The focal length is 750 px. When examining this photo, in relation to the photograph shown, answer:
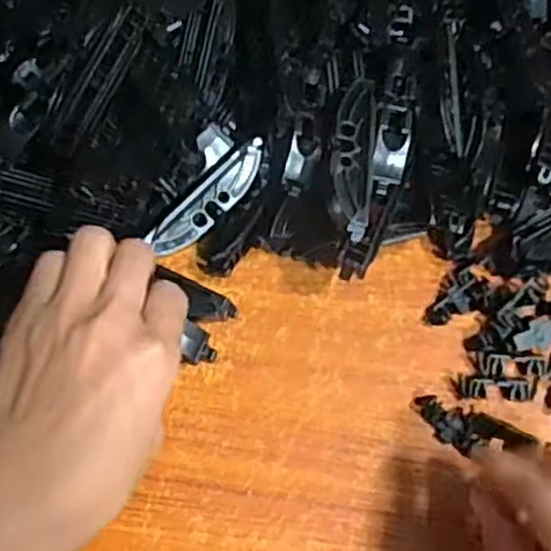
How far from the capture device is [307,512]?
33.3 cm

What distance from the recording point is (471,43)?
15.17 inches

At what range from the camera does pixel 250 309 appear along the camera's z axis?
1.207 ft

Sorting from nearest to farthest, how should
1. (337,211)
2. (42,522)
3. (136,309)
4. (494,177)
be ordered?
(42,522) → (136,309) → (337,211) → (494,177)

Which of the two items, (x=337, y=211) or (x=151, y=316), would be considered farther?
(x=337, y=211)

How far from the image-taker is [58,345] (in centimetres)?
27.1

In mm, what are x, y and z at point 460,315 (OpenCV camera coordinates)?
(88, 18, 372)

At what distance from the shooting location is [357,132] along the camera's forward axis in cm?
34.5

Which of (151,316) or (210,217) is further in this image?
(210,217)

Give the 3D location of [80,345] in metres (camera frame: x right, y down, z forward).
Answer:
(-0.071, 0.025, 0.270)

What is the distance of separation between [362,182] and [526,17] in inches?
5.54

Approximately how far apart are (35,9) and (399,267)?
23.5cm

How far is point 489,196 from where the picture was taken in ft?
1.265

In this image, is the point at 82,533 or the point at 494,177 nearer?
the point at 82,533

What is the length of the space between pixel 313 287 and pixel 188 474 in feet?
0.350

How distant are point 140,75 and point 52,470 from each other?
7.18 inches

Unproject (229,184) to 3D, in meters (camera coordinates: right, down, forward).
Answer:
(-0.022, -0.044, 0.359)

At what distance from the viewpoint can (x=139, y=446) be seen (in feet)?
0.889

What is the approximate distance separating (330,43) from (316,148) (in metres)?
0.053

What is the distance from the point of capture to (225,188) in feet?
1.174

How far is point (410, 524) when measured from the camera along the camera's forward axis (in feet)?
1.097

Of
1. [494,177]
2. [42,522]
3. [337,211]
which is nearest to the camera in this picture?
[42,522]

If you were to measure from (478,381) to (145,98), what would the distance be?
20.3 cm
